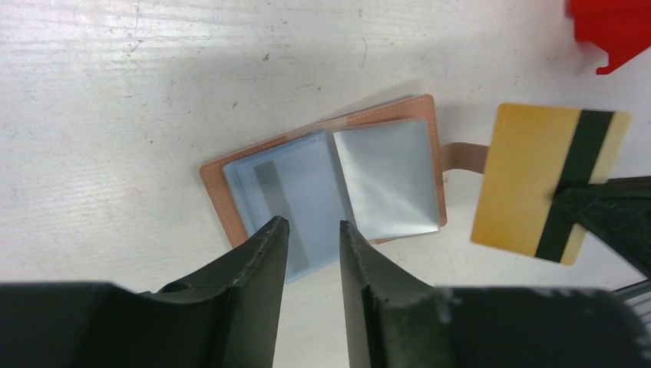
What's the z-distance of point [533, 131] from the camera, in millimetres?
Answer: 169 millimetres
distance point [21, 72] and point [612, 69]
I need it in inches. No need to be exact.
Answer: 15 inches
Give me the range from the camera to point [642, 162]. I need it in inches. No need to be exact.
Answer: 15 inches
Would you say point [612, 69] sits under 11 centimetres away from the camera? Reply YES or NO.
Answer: NO
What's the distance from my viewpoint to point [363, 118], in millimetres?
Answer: 230 millimetres
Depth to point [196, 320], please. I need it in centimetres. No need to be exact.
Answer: 5 centimetres
